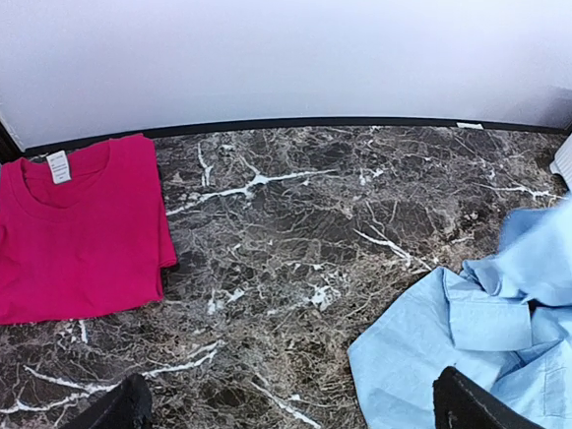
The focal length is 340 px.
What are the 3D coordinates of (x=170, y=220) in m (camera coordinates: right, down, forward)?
(-0.134, 0.007, 0.379)

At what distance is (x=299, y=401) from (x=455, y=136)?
0.47 m

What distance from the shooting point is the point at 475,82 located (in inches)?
18.86

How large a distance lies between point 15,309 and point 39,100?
275mm

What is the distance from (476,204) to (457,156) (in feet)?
0.29

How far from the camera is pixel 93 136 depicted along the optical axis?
0.44 meters

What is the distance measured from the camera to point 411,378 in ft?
1.02

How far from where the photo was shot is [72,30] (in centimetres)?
29.3

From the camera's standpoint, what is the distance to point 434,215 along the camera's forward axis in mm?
429

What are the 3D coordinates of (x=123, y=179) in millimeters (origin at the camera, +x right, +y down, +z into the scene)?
(-191, -41, 365)

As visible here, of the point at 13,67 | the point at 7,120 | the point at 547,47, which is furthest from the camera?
the point at 547,47

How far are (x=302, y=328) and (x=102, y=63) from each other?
1.277ft

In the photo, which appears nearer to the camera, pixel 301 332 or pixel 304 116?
pixel 301 332

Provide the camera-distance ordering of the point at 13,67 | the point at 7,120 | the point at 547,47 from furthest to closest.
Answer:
the point at 547,47, the point at 7,120, the point at 13,67

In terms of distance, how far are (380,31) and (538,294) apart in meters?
0.37

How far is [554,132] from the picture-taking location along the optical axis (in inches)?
23.25

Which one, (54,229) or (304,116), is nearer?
(54,229)

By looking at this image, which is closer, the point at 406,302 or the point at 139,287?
the point at 139,287

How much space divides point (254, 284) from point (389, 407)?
0.637 feet

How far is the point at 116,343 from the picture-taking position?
0.30 m

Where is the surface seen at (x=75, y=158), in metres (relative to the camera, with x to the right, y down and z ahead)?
(-0.270, -0.071, 0.371)

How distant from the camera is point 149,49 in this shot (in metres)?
0.35

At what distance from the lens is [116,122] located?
1.427ft
